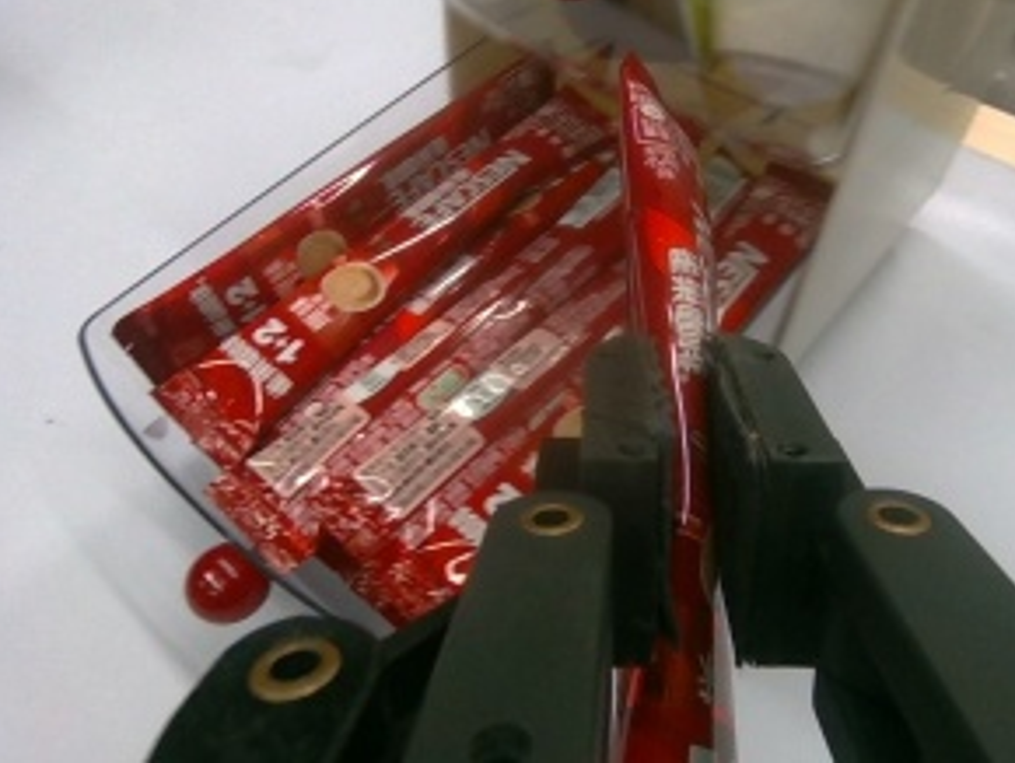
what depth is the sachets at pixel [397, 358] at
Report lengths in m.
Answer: 0.180 m
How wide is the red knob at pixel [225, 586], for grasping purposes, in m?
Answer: 0.016 m
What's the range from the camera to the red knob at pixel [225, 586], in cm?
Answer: 15.8 cm
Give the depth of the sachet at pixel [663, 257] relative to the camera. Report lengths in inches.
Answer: 4.8 in
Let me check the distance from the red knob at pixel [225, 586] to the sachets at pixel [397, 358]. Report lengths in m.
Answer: 0.060 m
